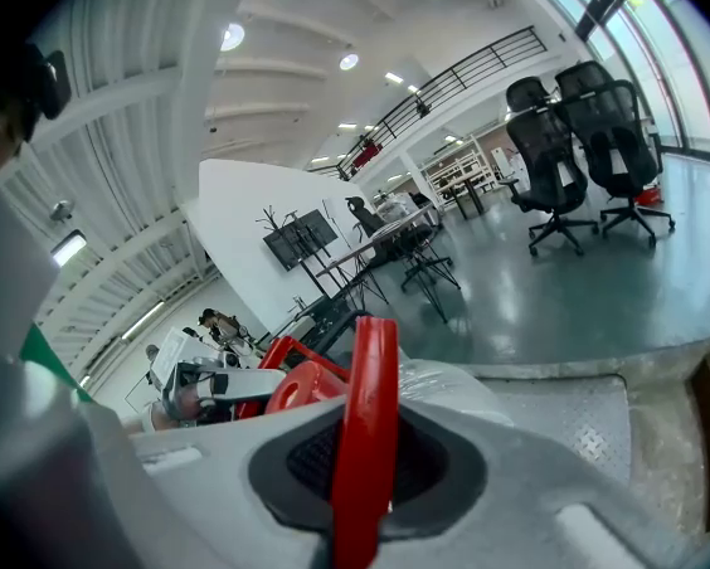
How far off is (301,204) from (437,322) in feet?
11.043

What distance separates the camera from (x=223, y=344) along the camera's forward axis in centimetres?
259.7

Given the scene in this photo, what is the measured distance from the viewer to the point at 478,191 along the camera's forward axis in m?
4.564

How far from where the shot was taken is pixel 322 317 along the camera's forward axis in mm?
1079

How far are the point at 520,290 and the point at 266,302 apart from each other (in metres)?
2.660

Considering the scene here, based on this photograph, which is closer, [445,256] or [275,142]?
[445,256]

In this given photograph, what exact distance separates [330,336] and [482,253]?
178.1 centimetres

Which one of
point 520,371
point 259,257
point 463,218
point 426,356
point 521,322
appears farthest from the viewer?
point 463,218

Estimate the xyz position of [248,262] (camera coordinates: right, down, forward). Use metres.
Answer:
(-1.615, -0.349, 2.741)

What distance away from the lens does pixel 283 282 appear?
305.1 centimetres

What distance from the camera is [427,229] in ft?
5.957

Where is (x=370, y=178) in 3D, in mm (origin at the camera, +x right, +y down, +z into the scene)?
(478, -3640, 6090)

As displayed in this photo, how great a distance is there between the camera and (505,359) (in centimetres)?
70.1

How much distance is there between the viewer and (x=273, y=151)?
616.2 cm

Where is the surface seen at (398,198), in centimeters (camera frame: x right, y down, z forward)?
(72.0, -149.3, 308.8)

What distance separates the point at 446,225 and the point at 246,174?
397.8cm

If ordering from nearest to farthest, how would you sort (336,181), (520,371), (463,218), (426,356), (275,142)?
(520,371) → (426,356) → (463,218) → (336,181) → (275,142)

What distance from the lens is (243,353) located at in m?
2.672

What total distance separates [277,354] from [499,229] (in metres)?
2.653

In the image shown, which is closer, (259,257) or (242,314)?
(259,257)

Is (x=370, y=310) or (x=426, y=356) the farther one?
(x=370, y=310)

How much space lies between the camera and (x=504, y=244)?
1571mm

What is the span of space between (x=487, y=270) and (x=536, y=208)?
639 mm
